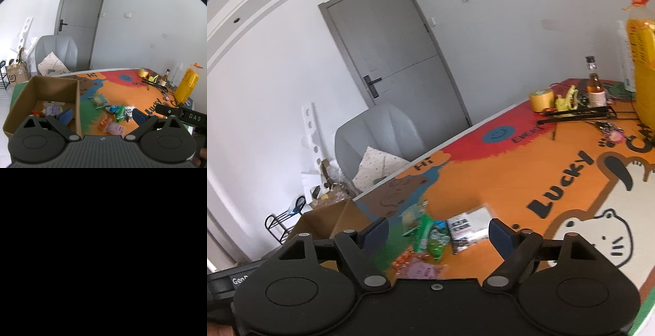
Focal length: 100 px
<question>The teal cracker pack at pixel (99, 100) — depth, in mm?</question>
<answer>350 mm</answer>
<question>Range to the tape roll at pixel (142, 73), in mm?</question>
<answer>673 mm</answer>
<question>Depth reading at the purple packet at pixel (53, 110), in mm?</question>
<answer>221 mm</answer>
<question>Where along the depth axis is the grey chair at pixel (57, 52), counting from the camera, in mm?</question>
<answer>922 mm</answer>
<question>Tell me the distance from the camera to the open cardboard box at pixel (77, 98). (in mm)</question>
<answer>219 mm</answer>
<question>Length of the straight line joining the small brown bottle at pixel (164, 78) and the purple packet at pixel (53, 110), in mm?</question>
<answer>712 mm</answer>
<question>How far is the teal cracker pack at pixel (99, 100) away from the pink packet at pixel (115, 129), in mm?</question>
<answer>131 mm</answer>
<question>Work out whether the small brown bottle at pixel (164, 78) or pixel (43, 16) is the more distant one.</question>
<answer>Pixel (43, 16)</answer>
